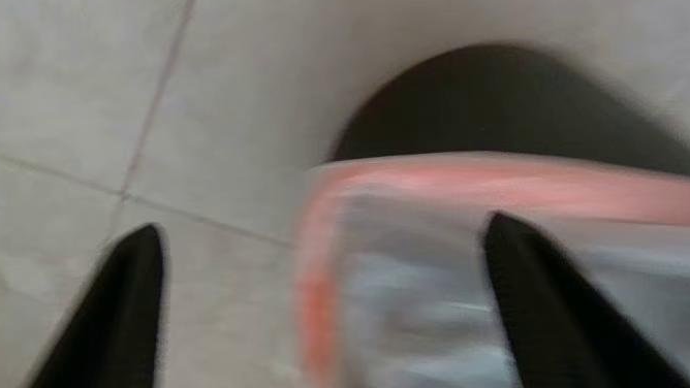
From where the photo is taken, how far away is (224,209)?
445 millimetres

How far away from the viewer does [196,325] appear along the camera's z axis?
0.493 m

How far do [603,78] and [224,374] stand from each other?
347 mm

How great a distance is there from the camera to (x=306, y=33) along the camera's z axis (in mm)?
399

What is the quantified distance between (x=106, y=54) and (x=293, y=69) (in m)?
0.109

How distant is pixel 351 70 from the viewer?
0.413m

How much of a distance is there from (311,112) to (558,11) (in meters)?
0.153

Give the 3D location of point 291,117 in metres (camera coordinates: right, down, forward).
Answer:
(-0.034, -0.047, 0.421)

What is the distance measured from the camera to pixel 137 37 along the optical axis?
15.14 inches

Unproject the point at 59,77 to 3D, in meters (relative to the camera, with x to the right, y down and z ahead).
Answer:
(-0.168, -0.068, 0.387)

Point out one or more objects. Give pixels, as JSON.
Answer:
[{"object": "bin", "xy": [497, 100]}]

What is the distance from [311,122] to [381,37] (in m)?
0.065

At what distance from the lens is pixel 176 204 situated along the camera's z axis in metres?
0.437

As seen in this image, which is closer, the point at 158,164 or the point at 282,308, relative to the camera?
the point at 158,164

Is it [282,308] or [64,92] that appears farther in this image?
[282,308]

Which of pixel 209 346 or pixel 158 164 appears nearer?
pixel 158 164

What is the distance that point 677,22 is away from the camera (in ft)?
1.447

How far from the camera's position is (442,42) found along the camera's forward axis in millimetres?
415
